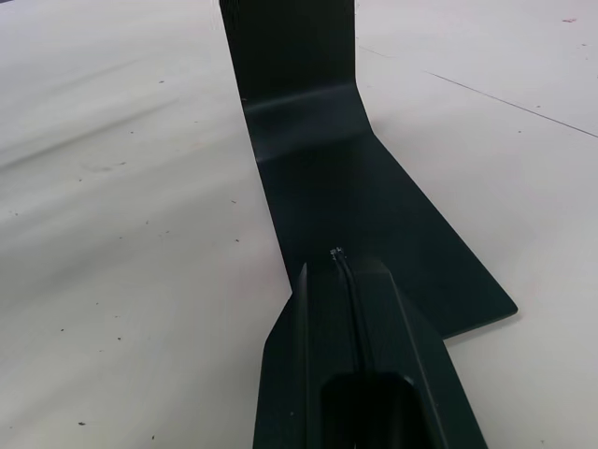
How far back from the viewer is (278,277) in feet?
0.361

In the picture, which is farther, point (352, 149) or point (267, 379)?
point (352, 149)

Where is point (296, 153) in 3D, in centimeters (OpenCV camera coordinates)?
(-0.1, -2.7, 14.9)

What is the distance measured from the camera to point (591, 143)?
5.77 inches

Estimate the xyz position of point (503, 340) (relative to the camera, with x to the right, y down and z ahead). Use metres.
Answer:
(0.052, 0.030, 0.091)

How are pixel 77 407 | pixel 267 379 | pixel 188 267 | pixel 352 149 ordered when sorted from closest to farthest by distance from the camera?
1. pixel 267 379
2. pixel 77 407
3. pixel 188 267
4. pixel 352 149

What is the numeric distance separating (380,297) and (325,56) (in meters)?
0.110

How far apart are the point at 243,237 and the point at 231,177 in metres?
0.036

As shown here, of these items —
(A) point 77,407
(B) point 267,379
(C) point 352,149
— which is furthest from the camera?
(C) point 352,149

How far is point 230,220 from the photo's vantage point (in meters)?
0.132

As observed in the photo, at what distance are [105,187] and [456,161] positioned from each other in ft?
0.480

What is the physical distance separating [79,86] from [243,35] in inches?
6.50

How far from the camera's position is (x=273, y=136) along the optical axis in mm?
152

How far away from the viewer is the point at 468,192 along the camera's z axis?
0.426ft

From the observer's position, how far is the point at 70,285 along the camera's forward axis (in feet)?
0.389

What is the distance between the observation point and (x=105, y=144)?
0.598ft

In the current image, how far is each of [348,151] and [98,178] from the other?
4.36 inches

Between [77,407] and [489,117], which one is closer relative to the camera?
[77,407]

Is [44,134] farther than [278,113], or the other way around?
[44,134]

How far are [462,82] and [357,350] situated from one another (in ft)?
0.594

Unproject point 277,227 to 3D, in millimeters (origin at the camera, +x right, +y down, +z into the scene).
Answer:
(-7, 2, 122)

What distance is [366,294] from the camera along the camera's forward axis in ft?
0.230

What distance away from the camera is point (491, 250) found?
0.362 ft
